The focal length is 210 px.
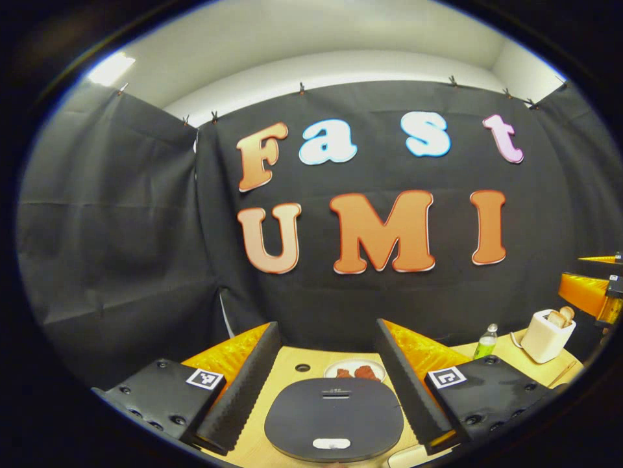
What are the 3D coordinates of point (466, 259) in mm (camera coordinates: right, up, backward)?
(533, -99, -563)

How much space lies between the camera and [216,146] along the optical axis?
0.99 metres

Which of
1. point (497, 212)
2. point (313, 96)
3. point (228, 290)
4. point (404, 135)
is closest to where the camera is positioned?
point (497, 212)

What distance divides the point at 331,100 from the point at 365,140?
0.31 metres

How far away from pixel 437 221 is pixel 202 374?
730 mm

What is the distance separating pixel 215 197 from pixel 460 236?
109.6cm

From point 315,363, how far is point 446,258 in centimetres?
65.2

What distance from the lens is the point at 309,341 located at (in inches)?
31.63

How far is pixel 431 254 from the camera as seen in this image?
613mm

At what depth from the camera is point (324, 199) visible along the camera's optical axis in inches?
30.01

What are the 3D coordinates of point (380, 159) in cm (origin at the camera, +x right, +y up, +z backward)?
(24.8, 31.0, -68.2)

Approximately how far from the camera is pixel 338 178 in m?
0.74

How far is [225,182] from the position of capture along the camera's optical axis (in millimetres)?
968

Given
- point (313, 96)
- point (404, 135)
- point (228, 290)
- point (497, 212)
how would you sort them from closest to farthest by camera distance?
point (497, 212), point (404, 135), point (313, 96), point (228, 290)

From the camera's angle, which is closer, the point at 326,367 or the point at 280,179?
the point at 326,367

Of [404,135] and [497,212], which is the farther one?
[404,135]

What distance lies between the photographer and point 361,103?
2.327 ft

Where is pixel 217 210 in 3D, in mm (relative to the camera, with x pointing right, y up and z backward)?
(-477, 133, -971)

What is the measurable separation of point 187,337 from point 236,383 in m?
0.93

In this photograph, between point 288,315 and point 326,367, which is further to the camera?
point 288,315

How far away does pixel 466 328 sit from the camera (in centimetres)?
54.3

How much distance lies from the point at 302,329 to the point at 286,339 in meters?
0.12

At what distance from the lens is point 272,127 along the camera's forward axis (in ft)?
2.82
